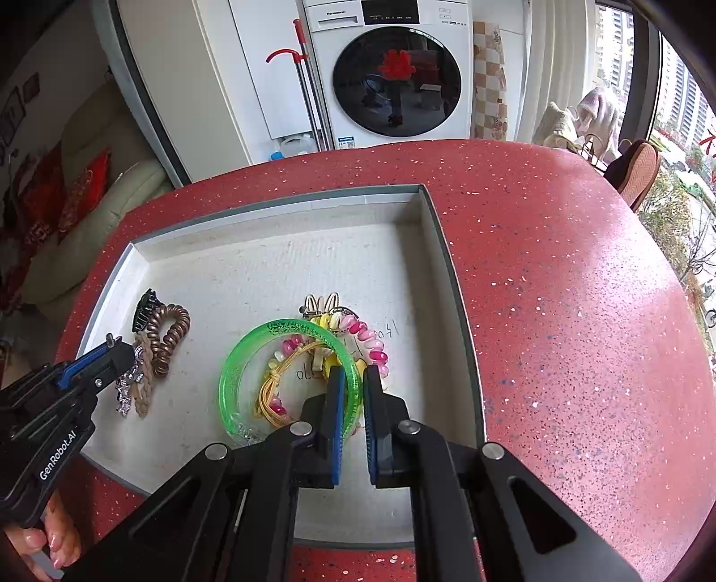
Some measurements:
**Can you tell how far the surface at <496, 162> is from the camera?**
25.3 cm

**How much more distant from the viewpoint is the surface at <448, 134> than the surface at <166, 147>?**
26.4 cm

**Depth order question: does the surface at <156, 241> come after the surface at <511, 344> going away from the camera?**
yes

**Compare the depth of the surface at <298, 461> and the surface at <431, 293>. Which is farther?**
the surface at <431, 293>

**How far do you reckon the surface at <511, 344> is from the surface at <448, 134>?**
116.4 cm

